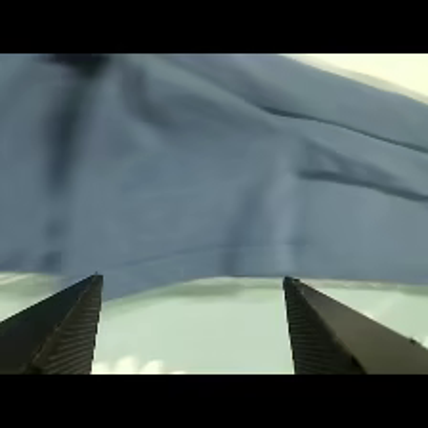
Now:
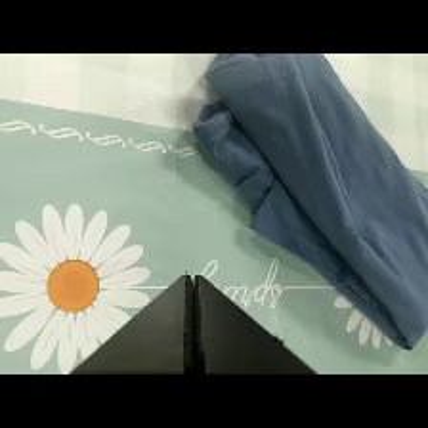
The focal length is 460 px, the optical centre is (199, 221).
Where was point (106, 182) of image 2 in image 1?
[173, 332]
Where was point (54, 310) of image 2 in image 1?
out of view
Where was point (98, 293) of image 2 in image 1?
out of view
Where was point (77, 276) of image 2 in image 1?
out of view
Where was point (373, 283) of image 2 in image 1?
out of view
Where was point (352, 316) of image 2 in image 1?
out of view
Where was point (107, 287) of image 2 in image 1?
out of view
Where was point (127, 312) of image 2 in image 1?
out of view
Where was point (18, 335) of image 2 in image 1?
out of view
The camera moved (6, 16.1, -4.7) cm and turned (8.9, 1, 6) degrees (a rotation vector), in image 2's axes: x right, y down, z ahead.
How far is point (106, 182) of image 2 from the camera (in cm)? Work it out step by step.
Match in image 1: (173, 332)
Lens distortion: small
Without the rotation = (173, 332) rotated by (-8.9, -1, -6) degrees = (180, 414)
Shift in y = 414 − 182 = 232 px
Pixels from centre = 414 − 221 = 193 px
Depth = (focal length × move down − pixels from centre × move ahead) / shift = (460 × 16.1 − 193 × (-4.7)) / 232 = (7406 − (-907.1)) / 232 = 8313.1 / 232 = 35.8 cm
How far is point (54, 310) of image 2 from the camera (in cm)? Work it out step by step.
Match in image 1: out of view, so can't triangulate
Depth ≈ 32.9 cm
